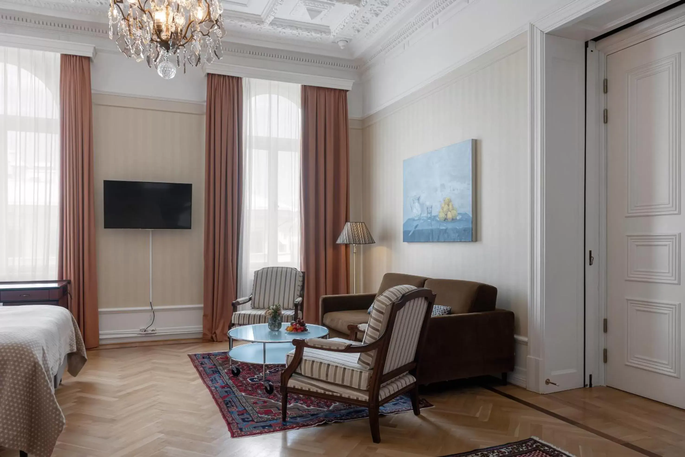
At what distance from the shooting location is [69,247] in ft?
18.0

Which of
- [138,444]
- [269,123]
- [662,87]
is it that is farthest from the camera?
[269,123]

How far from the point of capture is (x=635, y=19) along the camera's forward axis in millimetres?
3662

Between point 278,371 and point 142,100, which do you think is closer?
point 278,371

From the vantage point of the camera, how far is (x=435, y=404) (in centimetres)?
364

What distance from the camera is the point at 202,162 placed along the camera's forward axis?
6.19 meters

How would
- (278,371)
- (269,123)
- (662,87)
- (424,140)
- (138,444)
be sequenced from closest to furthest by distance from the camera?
1. (138,444)
2. (662,87)
3. (278,371)
4. (424,140)
5. (269,123)

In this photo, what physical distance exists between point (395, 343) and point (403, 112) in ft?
11.7

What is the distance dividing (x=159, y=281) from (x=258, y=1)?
336cm

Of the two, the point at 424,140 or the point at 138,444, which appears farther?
the point at 424,140

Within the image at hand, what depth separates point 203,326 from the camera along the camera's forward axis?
6.01 meters

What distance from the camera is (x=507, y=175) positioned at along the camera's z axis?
426cm

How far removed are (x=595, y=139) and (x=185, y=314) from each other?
477cm

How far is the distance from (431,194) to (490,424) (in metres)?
2.57

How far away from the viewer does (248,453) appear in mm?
2797

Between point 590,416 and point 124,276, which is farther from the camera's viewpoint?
point 124,276

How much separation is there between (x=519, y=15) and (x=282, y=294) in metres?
3.60

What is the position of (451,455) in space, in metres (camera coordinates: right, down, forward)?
(0.60, 1.24, 2.77)

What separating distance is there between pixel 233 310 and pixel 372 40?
11.8 ft

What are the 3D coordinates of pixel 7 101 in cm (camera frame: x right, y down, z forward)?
(-361, -137, 543)

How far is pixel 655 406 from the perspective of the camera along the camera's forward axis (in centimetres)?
353

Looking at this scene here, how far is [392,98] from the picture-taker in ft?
20.0

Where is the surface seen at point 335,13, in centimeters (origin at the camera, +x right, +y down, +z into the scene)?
(-8, -241, 565)
